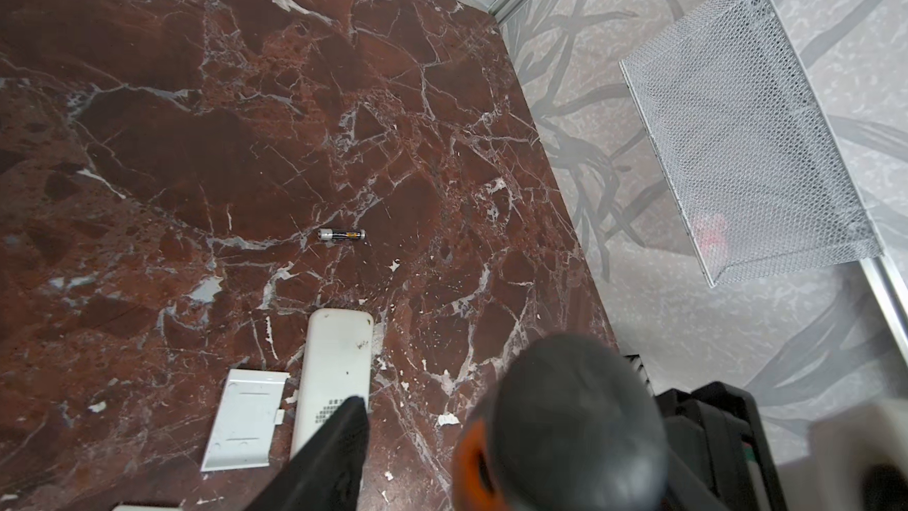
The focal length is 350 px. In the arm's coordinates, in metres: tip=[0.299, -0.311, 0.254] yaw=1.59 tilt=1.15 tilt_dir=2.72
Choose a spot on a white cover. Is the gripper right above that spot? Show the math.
White cover: pixel (246, 420)
Where the gripper would land: (244, 426)
Offset right in the image: about 0.000 m
Offset up in the image: about 0.003 m
Image right, in the arm's axes = (cos(yaw), sin(yaw)) = (cos(1.59), sin(1.59)) = (-0.019, 1.000)
Image up, in the arm's axes = (-sin(yaw), cos(yaw)) = (-1.000, -0.019)
Move = offset right * image right + offset up * image up = 0.000 * (-0.019, 1.000) + 0.003 * (-1.000, -0.019) = (-0.003, 0.000) m
New position = tip + move = (0.299, -0.311) + (-0.003, 0.000) = (0.296, -0.311) m
Length of the move = sqrt((-0.003)^2 + 0.000^2) = 0.003 m
Lined up (within 0.02 m)? 0.003 < 0.02, so yes
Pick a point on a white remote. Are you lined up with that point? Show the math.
White remote: pixel (338, 365)
Where the gripper would land: (244, 426)
Offset right in the image: about 0.052 m
Offset up in the image: about 0.039 m
Image right, in the arm's axes = (cos(yaw), sin(yaw)) = (cos(1.59), sin(1.59)) = (-0.019, 1.000)
Image up, in the arm's axes = (-sin(yaw), cos(yaw)) = (-1.000, -0.019)
Move = offset right * image right + offset up * image up = 0.052 * (-0.019, 1.000) + 0.039 * (-1.000, -0.019) = (-0.040, 0.051) m
New position = tip + move = (0.299, -0.311) + (-0.040, 0.051) = (0.259, -0.260) m
Length of the move = sqrt((-0.040)^2 + 0.051^2) = 0.065 m
Lined up (within 0.02 m)? 0.065 >= 0.02, so no
